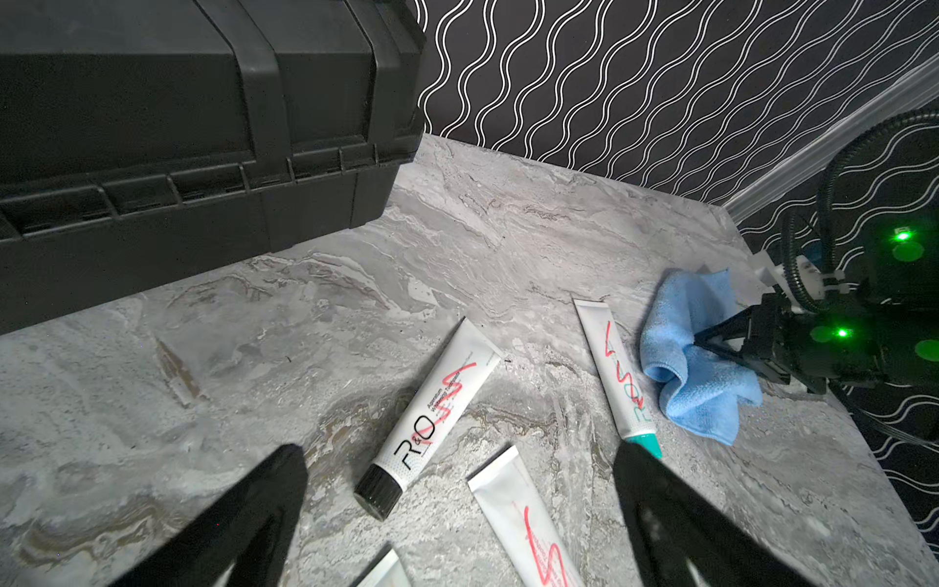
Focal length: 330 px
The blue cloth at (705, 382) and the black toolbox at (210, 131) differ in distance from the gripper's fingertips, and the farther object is the blue cloth.
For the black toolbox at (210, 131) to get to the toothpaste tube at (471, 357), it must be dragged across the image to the right.
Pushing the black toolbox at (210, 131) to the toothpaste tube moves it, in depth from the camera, farther
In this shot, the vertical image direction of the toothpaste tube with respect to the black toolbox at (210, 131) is down.
